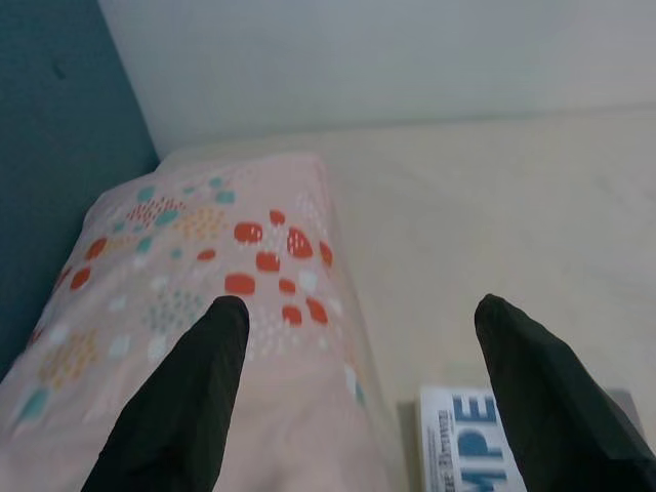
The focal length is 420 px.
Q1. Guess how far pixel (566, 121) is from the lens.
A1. 86.4 centimetres, roughly.

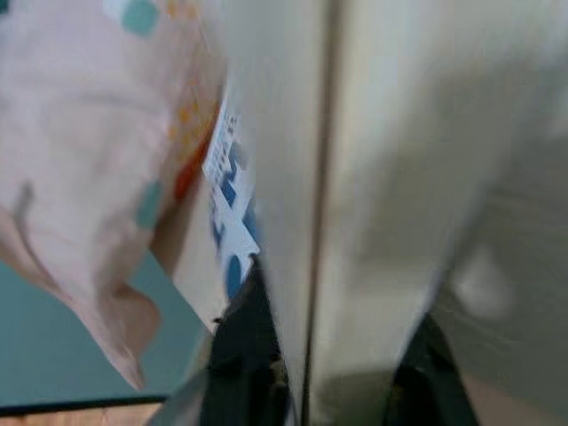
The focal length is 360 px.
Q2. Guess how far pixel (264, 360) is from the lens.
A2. 6.4 centimetres, roughly.

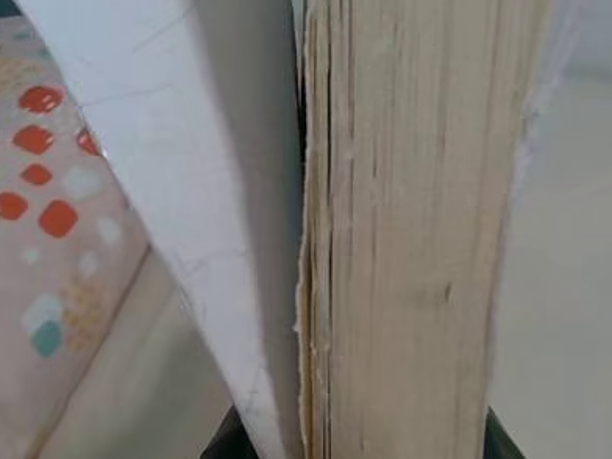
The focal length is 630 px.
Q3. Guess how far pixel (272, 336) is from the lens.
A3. 6.6 centimetres, roughly.

